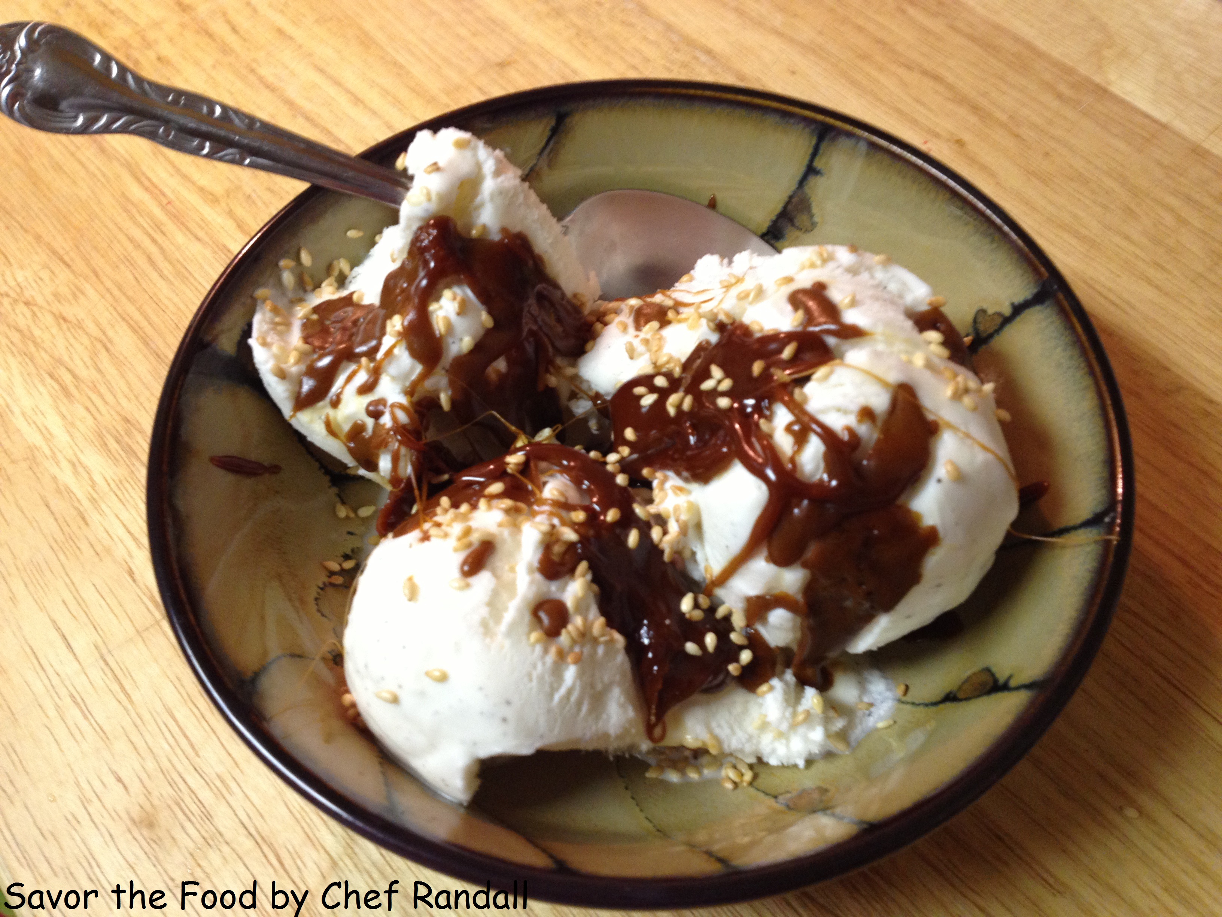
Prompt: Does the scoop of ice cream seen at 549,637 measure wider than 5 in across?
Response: no

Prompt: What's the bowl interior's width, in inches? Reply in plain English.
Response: I'd put it at 5.9 in.

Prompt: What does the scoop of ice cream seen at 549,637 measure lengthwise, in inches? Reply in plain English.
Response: 3.2 in end to end.

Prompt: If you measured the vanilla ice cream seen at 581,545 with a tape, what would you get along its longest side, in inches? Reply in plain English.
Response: 4.4 in.

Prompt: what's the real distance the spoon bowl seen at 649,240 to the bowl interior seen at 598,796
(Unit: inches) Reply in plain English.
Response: 4.1 in or so.

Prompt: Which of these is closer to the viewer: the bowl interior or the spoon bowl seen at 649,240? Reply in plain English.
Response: Pretty sure it's the bowl interior.

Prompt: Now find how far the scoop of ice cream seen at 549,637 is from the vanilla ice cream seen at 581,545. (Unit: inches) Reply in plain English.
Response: About 0.6 in.

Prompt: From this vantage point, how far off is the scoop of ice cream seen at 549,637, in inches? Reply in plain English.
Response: 6.4 in.

